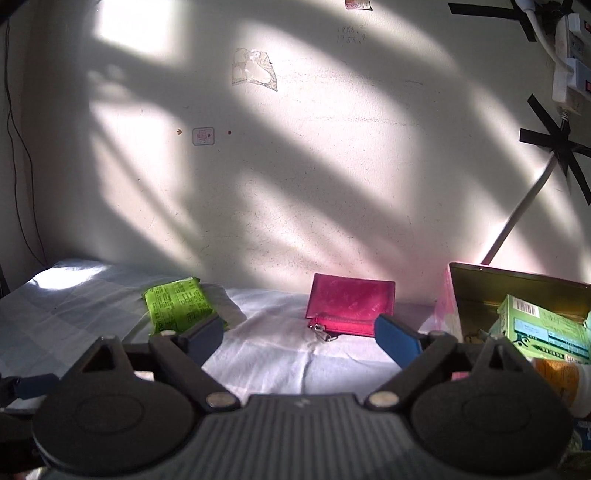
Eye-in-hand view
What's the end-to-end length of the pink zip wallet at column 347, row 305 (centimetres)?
9.7 cm
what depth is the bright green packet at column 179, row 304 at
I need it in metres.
0.303 m
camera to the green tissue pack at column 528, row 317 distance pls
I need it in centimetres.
20.4 cm
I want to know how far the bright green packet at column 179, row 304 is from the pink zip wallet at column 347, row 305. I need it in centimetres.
19.8 cm
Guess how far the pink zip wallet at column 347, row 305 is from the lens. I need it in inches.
11.9 in
